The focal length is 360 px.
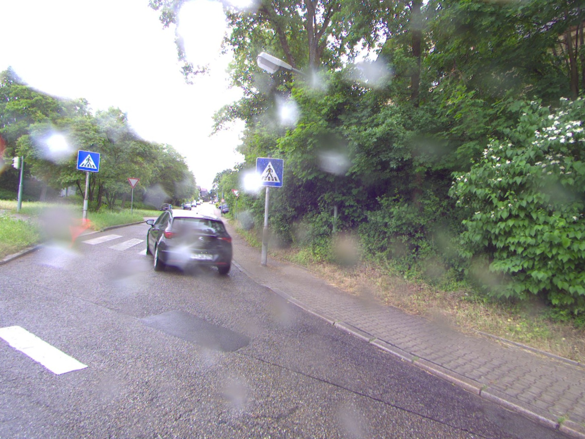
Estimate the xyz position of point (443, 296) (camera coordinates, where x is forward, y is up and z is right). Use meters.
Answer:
(7.22, -1.52, 3.09)

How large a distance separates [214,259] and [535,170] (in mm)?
6331

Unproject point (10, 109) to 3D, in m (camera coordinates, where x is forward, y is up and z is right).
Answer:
(37.12, 10.39, -27.81)

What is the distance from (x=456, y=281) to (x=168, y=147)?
68.3 m

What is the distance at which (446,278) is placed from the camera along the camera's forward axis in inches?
298

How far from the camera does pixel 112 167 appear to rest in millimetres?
19556

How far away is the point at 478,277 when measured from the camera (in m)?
6.93

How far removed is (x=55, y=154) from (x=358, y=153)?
1793 cm

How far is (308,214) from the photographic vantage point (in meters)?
12.6

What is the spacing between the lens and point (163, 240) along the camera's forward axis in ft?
25.7

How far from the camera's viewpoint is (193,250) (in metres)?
8.02

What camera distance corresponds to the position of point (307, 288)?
801 cm

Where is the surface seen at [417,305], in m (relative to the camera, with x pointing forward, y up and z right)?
(6.85, -1.60, 2.43)

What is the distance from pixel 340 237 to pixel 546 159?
6.53m

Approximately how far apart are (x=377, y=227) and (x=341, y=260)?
54.2 inches

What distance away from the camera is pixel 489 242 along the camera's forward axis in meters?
6.31

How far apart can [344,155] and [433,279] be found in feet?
12.6

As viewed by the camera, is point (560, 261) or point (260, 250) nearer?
point (560, 261)

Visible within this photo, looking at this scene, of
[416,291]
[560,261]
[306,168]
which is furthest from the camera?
[306,168]

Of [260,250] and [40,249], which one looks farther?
[260,250]

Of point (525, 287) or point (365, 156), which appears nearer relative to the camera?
point (525, 287)

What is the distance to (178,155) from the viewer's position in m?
67.8

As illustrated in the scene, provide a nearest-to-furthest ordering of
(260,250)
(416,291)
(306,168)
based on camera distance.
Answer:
(416,291) < (306,168) < (260,250)
